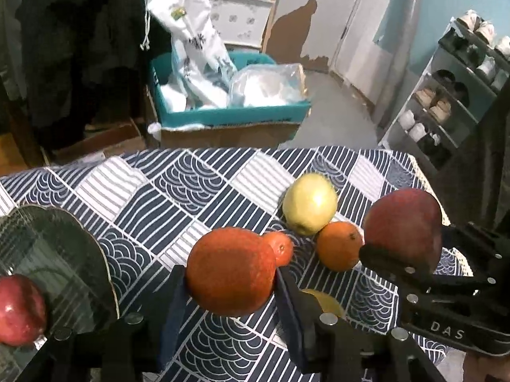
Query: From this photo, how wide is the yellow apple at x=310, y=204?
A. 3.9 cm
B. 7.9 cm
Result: B. 7.9 cm
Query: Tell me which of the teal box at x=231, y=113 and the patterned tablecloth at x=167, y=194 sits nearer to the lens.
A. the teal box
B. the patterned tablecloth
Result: B. the patterned tablecloth
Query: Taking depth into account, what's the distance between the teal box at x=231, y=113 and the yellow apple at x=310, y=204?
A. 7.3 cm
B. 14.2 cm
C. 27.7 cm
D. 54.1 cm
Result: C. 27.7 cm
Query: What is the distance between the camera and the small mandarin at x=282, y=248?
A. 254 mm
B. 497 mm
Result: A. 254 mm
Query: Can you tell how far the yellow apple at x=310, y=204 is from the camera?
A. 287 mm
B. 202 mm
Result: A. 287 mm
